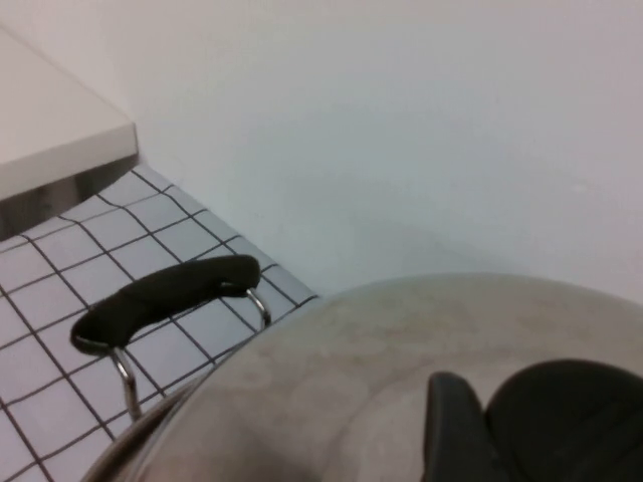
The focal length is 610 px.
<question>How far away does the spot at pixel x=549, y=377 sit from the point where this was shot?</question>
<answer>0.108 metres</answer>
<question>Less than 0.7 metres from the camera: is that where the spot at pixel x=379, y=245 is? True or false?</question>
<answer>true</answer>
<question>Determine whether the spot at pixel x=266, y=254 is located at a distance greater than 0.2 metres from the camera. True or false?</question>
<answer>true</answer>
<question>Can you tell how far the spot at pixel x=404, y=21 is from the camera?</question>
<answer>0.335 metres</answer>
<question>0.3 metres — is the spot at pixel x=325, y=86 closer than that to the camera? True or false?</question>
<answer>false</answer>
